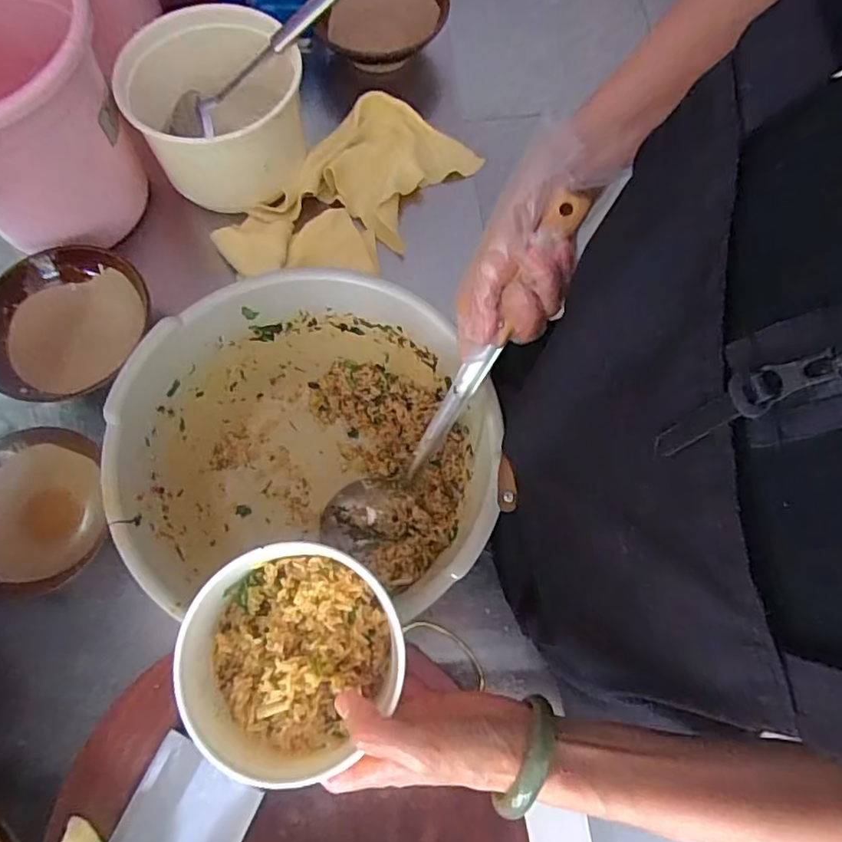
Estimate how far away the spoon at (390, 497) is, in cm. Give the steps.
Edges: (596, 196), (336, 546)
Physical size across the view ~ 34.7 cm
Size in the image = sqrt((596 - 336)**2 + (546 - 196)**2) = 436 px
Focal length ~ 570 px
Depth = focal length * physical size / size in the image = 570 * 34.7 / 436 = 45.4 cm
